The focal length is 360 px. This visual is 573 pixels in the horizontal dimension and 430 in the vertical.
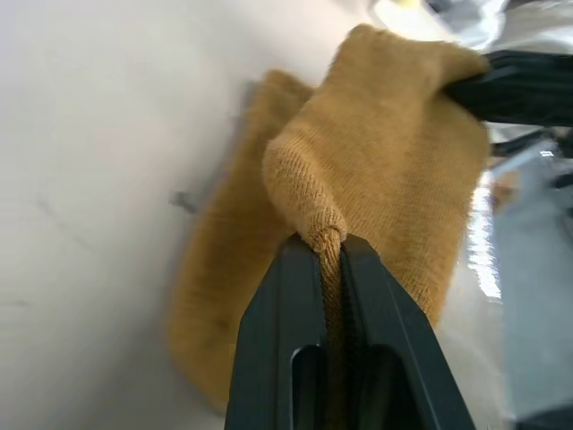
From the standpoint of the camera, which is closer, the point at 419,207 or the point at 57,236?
the point at 57,236

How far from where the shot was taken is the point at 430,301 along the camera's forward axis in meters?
0.111

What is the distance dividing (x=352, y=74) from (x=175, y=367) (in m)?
0.126

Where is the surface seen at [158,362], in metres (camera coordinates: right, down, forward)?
(-0.032, 0.037, 0.088)

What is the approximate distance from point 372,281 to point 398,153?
85 mm

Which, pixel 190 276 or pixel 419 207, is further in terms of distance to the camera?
pixel 419 207

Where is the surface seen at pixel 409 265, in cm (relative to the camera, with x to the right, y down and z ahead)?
(4.0, 1.6, 11.6)

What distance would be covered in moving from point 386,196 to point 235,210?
5.4cm

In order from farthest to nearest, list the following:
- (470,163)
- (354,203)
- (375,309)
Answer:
(470,163), (354,203), (375,309)

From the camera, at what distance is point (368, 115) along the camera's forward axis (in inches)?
5.51

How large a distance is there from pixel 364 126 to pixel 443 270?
0.198 ft

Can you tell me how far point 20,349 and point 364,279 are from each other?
0.074m

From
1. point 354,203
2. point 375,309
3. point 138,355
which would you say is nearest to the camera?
point 375,309

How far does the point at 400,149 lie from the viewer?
14.3 centimetres

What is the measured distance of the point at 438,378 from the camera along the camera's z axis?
56 millimetres

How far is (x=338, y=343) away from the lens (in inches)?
2.82

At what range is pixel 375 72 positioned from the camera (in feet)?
0.494

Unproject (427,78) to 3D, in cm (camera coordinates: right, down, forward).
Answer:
(6.3, -6.2, 15.8)

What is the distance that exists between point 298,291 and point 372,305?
0.54 inches

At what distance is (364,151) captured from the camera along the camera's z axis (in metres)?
0.132

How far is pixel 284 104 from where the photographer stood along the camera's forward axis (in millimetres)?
169

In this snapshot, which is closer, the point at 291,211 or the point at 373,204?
the point at 291,211

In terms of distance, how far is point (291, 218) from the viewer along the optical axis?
9.3 centimetres
